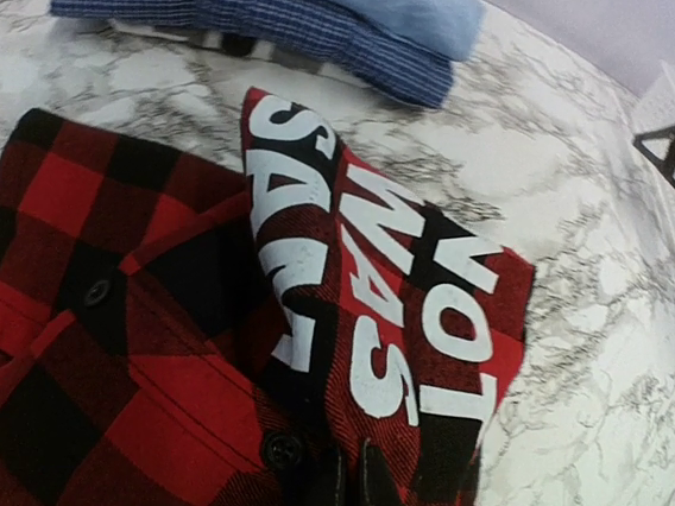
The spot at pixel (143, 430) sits 4 in from the camera.
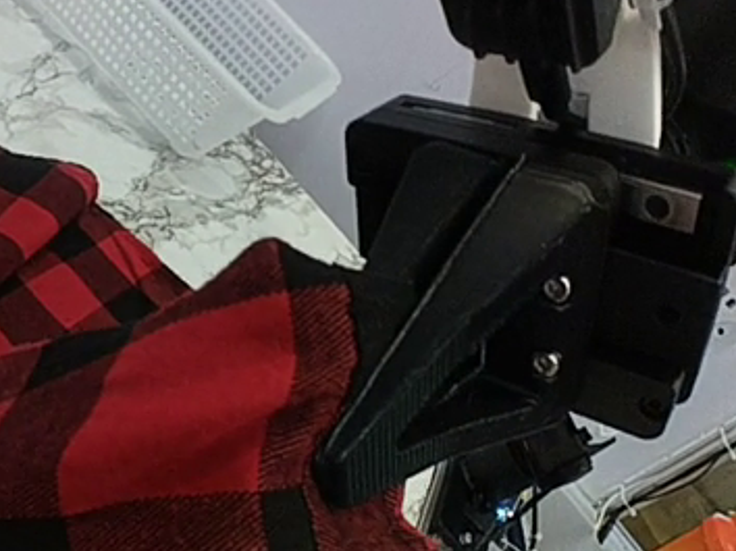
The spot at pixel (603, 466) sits 34 in from the camera.
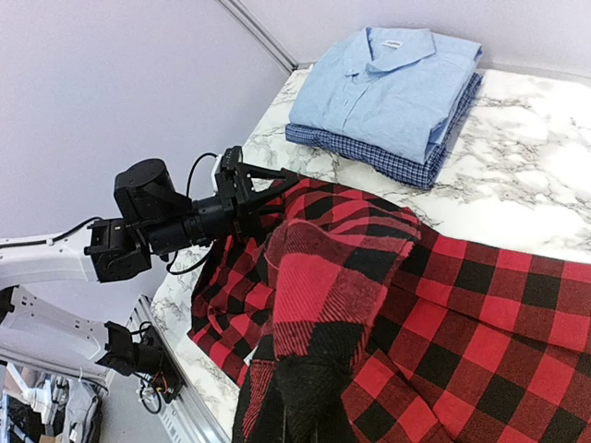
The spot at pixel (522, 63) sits 14 in from the camera.
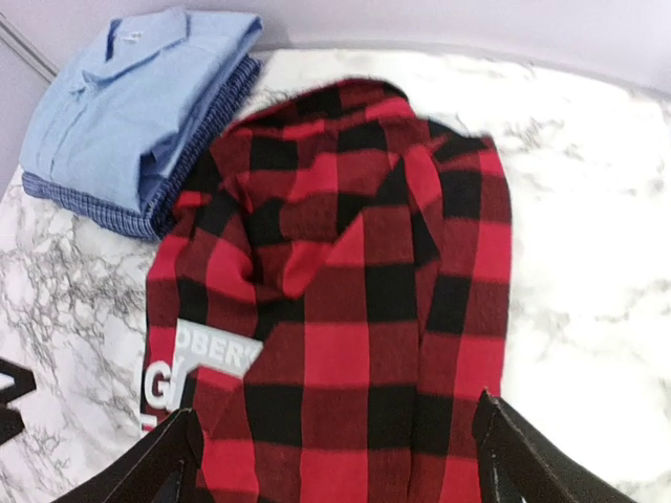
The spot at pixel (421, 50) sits 12 in from the camera.
